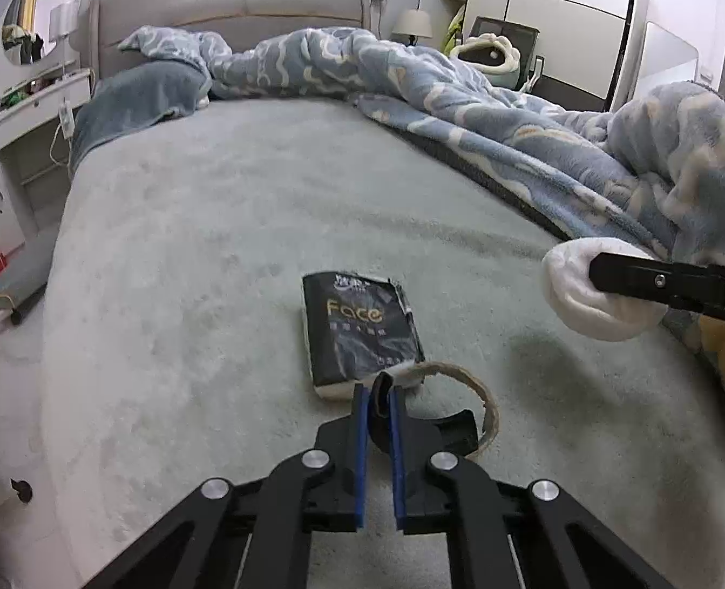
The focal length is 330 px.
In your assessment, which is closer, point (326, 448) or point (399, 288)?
point (326, 448)

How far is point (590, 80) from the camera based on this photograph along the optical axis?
4.042 feet

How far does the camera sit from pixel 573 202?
0.934ft

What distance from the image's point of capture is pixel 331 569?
9.4 cm

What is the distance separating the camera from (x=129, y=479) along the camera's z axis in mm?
109

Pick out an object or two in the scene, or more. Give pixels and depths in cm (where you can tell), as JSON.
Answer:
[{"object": "bed", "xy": [273, 213], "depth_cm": 28.2}, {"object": "balled white cloth", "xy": [591, 305], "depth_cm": 13.4}, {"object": "brown cardboard tape ring", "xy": [481, 402]}, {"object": "rumpled blue patterned blanket", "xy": [570, 137], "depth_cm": 30.7}]

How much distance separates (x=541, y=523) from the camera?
0.049 metres

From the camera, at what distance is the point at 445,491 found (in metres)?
0.068

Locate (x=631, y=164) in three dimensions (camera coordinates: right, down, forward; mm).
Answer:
(305, -156, 266)

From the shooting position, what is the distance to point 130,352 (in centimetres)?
16.2

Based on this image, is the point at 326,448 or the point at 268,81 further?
the point at 268,81

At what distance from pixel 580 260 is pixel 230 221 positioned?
0.861 ft

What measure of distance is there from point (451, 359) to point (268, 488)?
0.132 metres

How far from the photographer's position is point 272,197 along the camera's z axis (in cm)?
30.4

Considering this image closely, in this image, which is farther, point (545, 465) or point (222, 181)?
point (222, 181)

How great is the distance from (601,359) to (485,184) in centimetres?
26.4

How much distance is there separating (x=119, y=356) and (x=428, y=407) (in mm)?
183

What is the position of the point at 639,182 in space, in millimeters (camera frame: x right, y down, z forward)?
(291, -124, 244)
